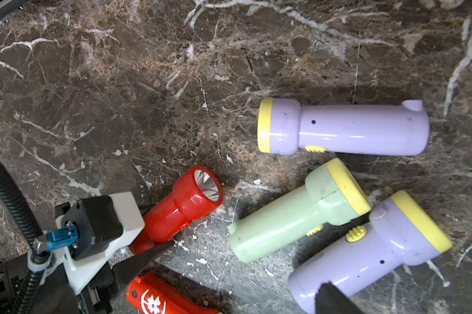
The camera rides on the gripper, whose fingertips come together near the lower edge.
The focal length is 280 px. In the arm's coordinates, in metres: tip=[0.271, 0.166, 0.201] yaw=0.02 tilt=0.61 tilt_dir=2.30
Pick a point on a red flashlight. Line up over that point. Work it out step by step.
Red flashlight: pixel (195, 196)
Spot straight below the gripper: (274, 201)
Offset right in the image: about -0.069 m
Offset up in the image: about 0.002 m
Image right, in the arm's axes = (cos(yaw), sin(yaw)) = (cos(0.02), sin(0.02)) = (1.000, 0.020)
Image up, in the arm's axes = (-sin(yaw), cos(yaw)) = (-0.020, 1.000)
Move = offset right * image right + offset up * image up = -0.069 * (1.000, 0.020) + 0.002 * (-0.020, 1.000) = (-0.069, 0.001) m
New position = tip + move = (0.271, 0.166) + (-0.069, 0.001) = (0.202, 0.167) m
Length of the move = sqrt((-0.069)^2 + 0.001^2) = 0.069 m
Lined up before the move (within 0.02 m)? 0.069 >= 0.02, so no
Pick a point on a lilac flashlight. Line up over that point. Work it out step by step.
Lilac flashlight: pixel (362, 129)
Spot straight below the gripper: (274, 201)
Offset right in the image: about 0.066 m
Offset up in the image: about 0.060 m
Image right, in the arm's axes = (cos(yaw), sin(yaw)) = (cos(0.02), sin(0.02)) = (1.000, 0.020)
Image up, in the arm's axes = (-sin(yaw), cos(yaw)) = (-0.020, 1.000)
Move = offset right * image right + offset up * image up = 0.066 * (1.000, 0.020) + 0.060 * (-0.020, 1.000) = (0.065, 0.061) m
New position = tip + move = (0.271, 0.166) + (0.065, 0.061) = (0.336, 0.227) m
Length of the move = sqrt(0.065^2 + 0.061^2) = 0.089 m
Lined up before the move (within 0.02 m)? 0.089 >= 0.02, so no
